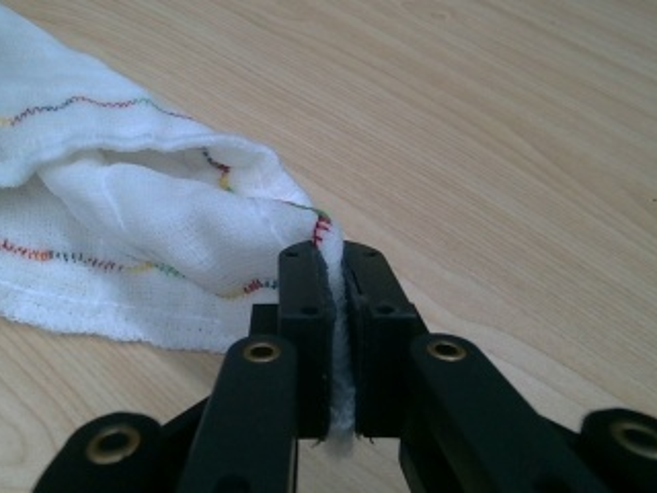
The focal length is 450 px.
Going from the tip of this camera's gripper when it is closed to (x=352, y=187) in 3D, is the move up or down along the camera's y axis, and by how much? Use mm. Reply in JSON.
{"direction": "up", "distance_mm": 32}

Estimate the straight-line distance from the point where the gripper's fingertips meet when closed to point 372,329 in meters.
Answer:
0.038

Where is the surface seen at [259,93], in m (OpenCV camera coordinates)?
(-0.034, -0.076, 0.219)

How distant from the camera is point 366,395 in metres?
0.078

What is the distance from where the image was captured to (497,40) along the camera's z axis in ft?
0.911

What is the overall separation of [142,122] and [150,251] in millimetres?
53

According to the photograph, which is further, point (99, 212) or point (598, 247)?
point (598, 247)

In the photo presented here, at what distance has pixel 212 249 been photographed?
0.128 meters

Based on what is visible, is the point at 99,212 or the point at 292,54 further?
the point at 292,54

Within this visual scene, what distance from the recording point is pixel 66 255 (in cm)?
15.4

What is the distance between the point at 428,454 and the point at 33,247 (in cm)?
15.2

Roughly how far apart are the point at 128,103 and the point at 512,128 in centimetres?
18.6

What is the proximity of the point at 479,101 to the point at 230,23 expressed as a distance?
142 millimetres

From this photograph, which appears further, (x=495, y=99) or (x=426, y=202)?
(x=495, y=99)

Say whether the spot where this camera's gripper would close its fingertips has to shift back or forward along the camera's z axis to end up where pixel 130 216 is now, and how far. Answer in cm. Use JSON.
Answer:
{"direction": "forward", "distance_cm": 2.3}

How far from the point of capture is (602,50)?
291 millimetres

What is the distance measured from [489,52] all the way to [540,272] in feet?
0.477

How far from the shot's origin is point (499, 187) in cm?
21.5

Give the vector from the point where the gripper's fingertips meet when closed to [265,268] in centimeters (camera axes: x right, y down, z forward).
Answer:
(-1.7, 0.0, 1.5)

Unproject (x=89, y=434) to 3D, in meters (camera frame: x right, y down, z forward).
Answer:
(-0.030, 0.024, 0.053)

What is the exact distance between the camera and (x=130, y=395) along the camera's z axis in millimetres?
139

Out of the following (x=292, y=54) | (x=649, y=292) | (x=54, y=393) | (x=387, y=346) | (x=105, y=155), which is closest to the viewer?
(x=387, y=346)

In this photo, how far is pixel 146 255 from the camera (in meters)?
0.150

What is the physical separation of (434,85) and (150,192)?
172 millimetres

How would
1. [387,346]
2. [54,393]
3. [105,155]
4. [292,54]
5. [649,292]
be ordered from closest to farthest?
[387,346] < [54,393] < [105,155] < [649,292] < [292,54]

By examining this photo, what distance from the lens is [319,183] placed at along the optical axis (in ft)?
0.646

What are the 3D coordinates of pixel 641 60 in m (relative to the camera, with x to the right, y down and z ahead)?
(0.193, -0.115, 0.292)
